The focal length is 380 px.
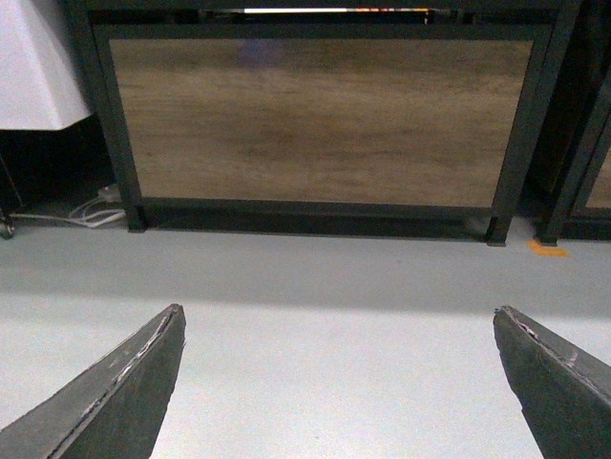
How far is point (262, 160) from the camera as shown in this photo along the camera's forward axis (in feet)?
3.256

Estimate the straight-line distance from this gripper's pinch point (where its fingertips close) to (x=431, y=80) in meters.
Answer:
0.884

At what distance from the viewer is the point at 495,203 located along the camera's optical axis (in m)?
1.016

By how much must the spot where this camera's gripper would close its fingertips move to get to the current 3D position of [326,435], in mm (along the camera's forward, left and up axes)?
(514, -27, -305)

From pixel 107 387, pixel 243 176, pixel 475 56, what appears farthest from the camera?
pixel 243 176

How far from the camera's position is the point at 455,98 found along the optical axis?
2.856 ft

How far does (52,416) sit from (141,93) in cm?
100.4

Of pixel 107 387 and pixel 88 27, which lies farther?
pixel 88 27

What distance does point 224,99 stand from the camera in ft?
2.993

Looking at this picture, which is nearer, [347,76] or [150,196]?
[347,76]

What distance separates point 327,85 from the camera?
34.45 inches

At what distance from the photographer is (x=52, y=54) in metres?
0.876

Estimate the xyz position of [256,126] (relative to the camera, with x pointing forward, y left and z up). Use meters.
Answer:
(0.942, 0.122, 0.266)

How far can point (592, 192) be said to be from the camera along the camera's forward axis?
105.5 centimetres

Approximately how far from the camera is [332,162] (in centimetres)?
97.6

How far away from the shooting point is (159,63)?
881 mm

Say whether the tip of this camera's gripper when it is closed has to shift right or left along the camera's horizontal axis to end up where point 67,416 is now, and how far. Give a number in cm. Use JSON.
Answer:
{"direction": "left", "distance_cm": 4.8}

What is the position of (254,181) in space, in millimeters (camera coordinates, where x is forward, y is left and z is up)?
(1030, 139, 143)

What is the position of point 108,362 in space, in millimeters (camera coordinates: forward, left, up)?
(76, 40, -26)

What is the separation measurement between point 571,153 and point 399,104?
521 mm

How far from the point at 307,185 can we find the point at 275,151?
12.6cm

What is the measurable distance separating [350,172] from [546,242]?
0.653 meters

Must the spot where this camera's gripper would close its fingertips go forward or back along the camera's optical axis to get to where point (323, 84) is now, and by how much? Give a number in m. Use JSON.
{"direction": "forward", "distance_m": 0.775}

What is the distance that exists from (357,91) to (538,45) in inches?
15.82

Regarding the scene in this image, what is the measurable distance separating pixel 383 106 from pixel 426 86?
0.104 m

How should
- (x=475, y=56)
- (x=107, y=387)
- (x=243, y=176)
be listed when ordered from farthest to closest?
(x=243, y=176)
(x=475, y=56)
(x=107, y=387)

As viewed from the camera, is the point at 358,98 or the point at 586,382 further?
the point at 358,98
